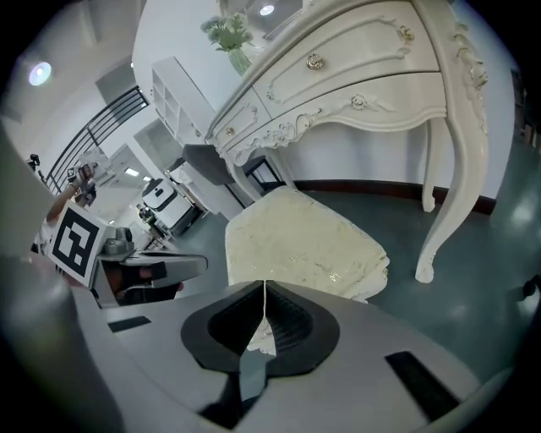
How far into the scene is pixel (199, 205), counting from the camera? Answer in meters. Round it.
2.19 m
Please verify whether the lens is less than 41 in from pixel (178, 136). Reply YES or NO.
NO
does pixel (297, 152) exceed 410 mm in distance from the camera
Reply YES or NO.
YES
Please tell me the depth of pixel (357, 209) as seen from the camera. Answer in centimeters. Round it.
67 cm
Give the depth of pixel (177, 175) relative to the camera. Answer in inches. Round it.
81 in
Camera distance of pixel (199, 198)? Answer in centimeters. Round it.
173 cm
